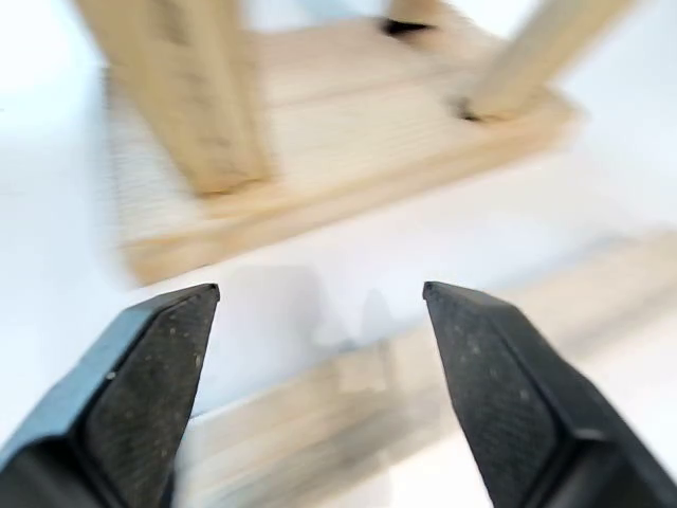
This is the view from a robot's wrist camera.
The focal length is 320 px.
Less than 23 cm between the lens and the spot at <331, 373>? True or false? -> true
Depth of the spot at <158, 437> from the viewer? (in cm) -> 6.6 cm
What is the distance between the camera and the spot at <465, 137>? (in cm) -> 17.7 cm
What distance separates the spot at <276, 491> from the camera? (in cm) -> 9.7 cm
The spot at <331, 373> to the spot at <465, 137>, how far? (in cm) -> 14.7 cm
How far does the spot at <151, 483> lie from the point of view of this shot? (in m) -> 0.063 m
